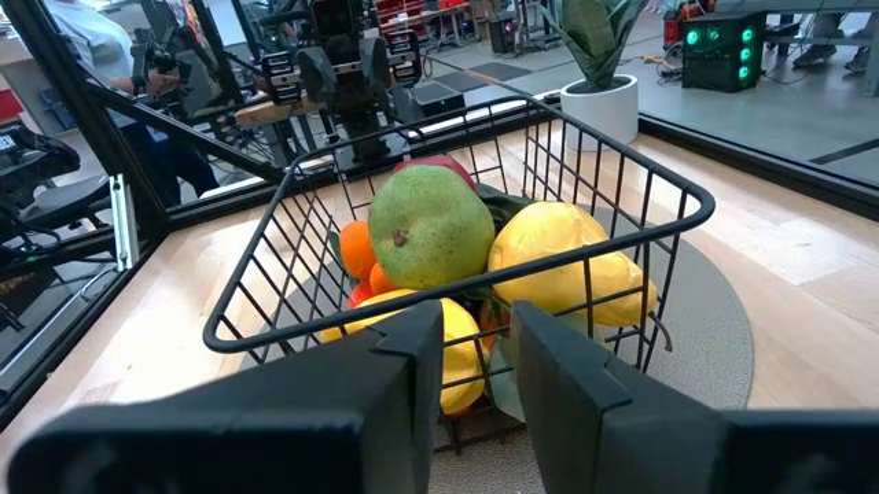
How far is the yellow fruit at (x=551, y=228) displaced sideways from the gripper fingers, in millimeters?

52 mm to the right.

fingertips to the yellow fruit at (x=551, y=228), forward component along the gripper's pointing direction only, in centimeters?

Something like 13.9 cm.

